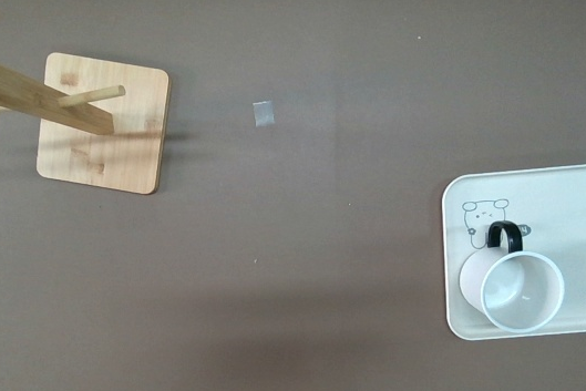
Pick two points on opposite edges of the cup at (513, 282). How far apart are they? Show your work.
Physical size ≈ 11.8 cm
Edges: (478, 251), (553, 316)
Size in the image = √((553 − 478)² + (316 − 251)²) = 99 px
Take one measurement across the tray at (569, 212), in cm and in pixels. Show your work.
Physical size ≈ 21.9 cm
Edges: (534, 169), (546, 333)
Size in the image = √((546 − 534)² + (333 − 169)²) = 164 px
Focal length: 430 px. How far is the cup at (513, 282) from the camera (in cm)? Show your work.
Depth = focal length × physical size / size in the image = 430 × 11.8 / 99 = 51.3 cm
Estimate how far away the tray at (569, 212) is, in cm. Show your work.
Depth = focal length × physical size / size in the image = 430 × 21.9 / 164 = 57.4 cm
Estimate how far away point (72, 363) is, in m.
0.60
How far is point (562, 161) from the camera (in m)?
0.55
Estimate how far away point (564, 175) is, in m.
0.55
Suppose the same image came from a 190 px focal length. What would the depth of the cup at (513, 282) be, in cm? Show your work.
Depth = focal length × physical size / size in the image = 190 × 11.8 / 99 = 22.6 cm
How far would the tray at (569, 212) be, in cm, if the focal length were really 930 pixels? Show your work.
Depth = focal length × physical size / size in the image = 930 × 21.9 / 164 = 124.2 cm
